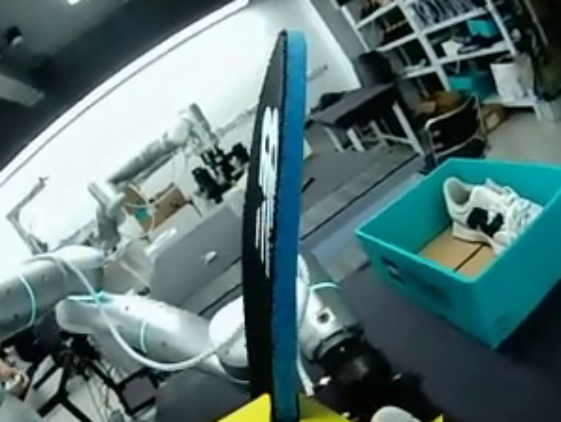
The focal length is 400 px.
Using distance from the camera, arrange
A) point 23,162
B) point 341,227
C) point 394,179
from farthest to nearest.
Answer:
point 23,162 → point 394,179 → point 341,227

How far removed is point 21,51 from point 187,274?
3716mm

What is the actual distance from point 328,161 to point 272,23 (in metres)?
3.462

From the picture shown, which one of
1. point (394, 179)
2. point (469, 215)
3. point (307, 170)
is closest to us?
point (469, 215)

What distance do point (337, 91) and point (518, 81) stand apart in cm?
249.2

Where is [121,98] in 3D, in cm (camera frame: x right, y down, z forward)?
(-196.7, -142.7, 452.1)

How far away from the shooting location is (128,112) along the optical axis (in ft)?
14.974

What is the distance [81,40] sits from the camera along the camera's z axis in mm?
4231

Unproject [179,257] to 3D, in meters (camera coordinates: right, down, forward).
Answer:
(-0.587, 0.262, 2.244)

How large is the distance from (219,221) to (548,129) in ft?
8.693

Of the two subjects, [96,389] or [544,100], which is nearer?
[544,100]

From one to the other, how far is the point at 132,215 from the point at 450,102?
372.3 cm

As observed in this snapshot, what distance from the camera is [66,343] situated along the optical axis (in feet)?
6.994

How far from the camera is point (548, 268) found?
51.1 centimetres

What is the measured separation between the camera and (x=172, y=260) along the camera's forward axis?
2.261 meters

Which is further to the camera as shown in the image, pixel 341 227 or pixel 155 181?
pixel 155 181

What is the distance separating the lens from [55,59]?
13.712ft

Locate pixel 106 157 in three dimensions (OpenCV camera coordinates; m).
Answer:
(-2.151, -0.701, 4.554)

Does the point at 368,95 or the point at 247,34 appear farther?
the point at 247,34

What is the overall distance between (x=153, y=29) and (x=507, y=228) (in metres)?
4.883

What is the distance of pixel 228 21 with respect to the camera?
4675 millimetres

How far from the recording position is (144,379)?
186.6 centimetres

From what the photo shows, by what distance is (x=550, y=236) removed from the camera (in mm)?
500
